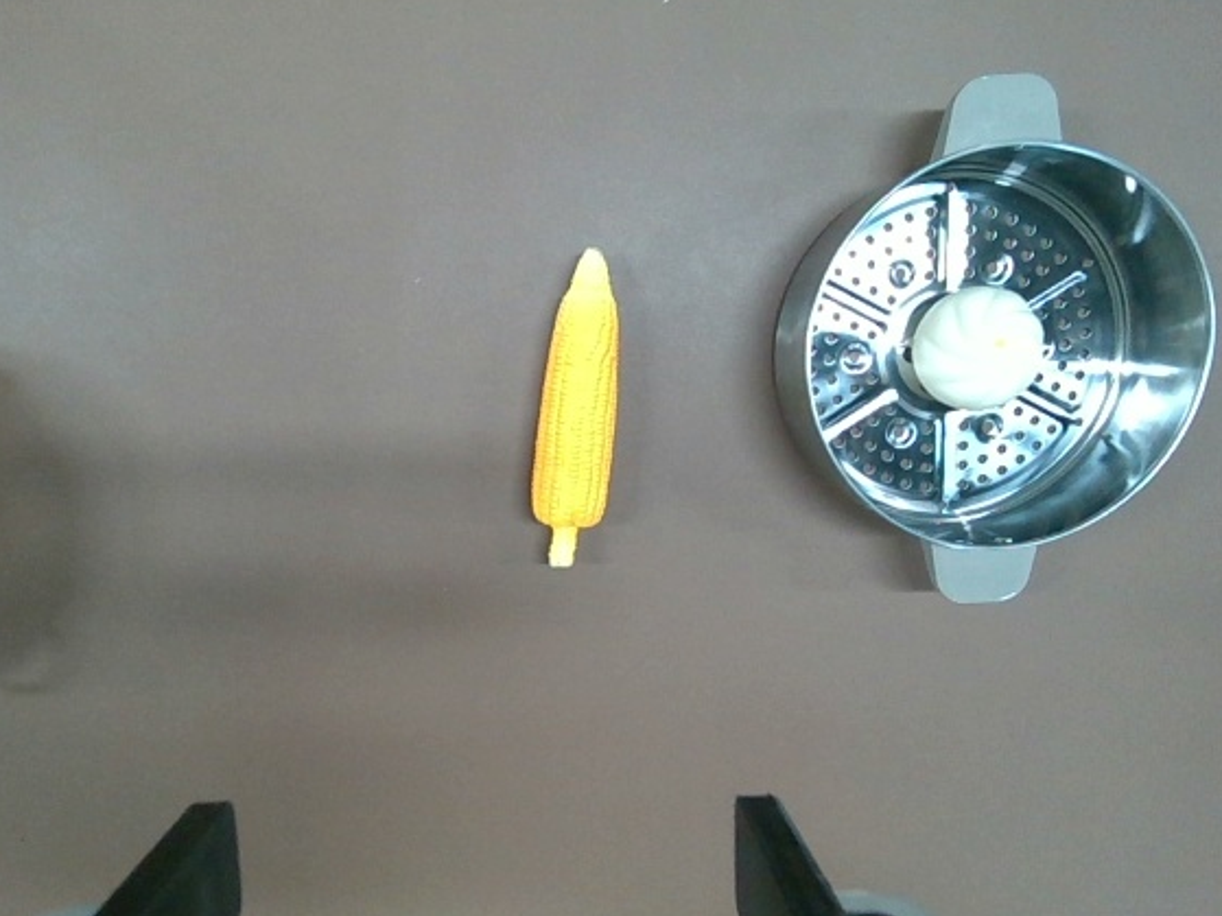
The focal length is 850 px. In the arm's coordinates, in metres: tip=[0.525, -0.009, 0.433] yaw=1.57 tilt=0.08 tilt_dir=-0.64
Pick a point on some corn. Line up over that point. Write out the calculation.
Corn: at (576, 429)
Spot straight below the gripper: (549, 489)
Offset right in the image ≈ 0.017 m
Offset up in the image ≈ 0.039 m
Image right, in the arm's axes = (cos(yaw), sin(yaw)) = (cos(1.57), sin(1.57)) = (0.001, 1.000)
Image up, in the arm's axes = (-sin(yaw), cos(yaw)) = (-1.000, 0.001)
Move = offset right × image right + offset up × image up = 0.017 × (0.001, 1.000) + 0.039 × (-1.000, 0.001) = (-0.039, 0.017) m
Target = tip + move = (0.525, -0.009) + (-0.039, 0.017) = (0.486, 0.008) m
Length of the move = √((-0.039)² + 0.017²) = 0.043 m
Lined up before moving (within 0.02 m)? 0.043 ≥ 0.02, so no
